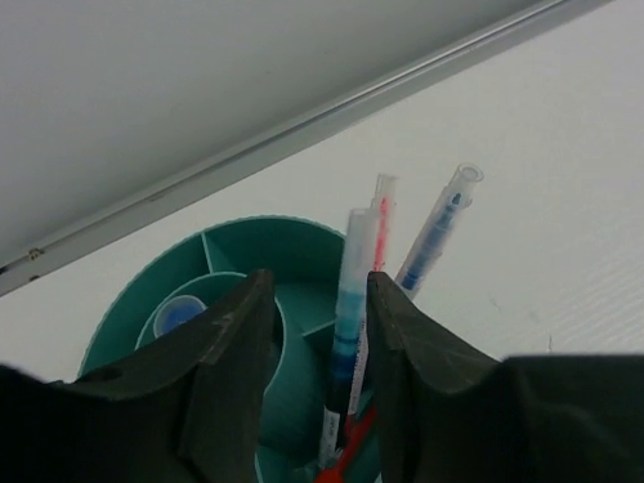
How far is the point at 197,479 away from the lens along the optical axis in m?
0.08

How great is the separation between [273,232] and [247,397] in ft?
0.46

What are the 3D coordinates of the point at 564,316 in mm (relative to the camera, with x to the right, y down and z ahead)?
(135, 42, 276)

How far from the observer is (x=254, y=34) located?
38.9cm

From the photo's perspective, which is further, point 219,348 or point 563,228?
point 563,228

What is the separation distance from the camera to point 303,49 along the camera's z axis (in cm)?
41.3

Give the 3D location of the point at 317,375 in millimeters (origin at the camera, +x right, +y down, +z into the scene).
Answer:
(-2, 54, 204)

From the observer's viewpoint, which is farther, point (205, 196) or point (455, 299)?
point (205, 196)

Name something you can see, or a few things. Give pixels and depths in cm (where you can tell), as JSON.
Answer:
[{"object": "blue round cap", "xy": [182, 314]}, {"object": "organiser", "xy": [289, 240], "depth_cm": 25.4}]

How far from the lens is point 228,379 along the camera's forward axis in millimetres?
99

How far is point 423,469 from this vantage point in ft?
0.21

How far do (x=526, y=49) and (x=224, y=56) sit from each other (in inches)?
9.40

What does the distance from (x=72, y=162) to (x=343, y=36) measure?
24.7 cm

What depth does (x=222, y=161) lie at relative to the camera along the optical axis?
1.432 ft

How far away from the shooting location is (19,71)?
34.9cm

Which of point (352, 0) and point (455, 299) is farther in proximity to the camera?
point (352, 0)

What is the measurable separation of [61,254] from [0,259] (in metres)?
0.07

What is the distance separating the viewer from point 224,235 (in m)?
0.25
